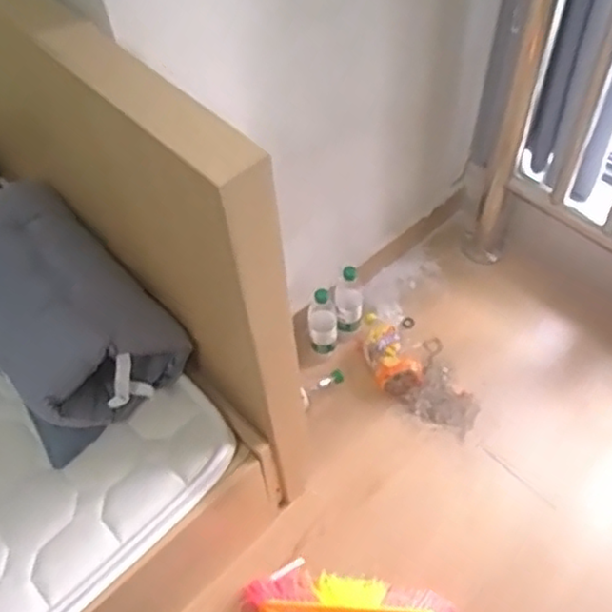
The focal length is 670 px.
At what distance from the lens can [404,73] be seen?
4.922ft

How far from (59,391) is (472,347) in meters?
1.146

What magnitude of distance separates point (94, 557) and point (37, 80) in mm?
1215

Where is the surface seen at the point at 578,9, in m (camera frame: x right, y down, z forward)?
(0.609, -0.664, 1.505)

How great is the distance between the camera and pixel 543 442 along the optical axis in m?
1.618

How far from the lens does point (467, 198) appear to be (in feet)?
6.924

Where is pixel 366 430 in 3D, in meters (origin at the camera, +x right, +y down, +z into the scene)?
(0.147, 0.301, 1.610)

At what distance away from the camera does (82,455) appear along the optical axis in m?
1.173

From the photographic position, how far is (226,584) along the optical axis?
1.469 metres

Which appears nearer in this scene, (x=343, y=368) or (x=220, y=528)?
(x=220, y=528)

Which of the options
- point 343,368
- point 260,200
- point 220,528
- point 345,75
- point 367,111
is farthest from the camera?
point 343,368

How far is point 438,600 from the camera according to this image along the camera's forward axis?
4.341 ft

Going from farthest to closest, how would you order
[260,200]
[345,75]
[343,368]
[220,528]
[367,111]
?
[343,368]
[367,111]
[345,75]
[220,528]
[260,200]

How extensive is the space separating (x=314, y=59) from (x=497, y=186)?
735mm

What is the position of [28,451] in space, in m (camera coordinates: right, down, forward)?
(-0.501, 0.263, 1.217)

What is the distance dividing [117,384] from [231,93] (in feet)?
1.728

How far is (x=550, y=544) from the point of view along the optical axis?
1.424 metres

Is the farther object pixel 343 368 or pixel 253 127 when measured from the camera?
pixel 343 368

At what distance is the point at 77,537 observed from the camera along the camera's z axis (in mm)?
1093

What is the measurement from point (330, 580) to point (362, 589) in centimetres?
7.0

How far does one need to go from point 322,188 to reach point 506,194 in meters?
0.553

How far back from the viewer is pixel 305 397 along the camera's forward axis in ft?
5.290

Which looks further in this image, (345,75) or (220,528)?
(345,75)
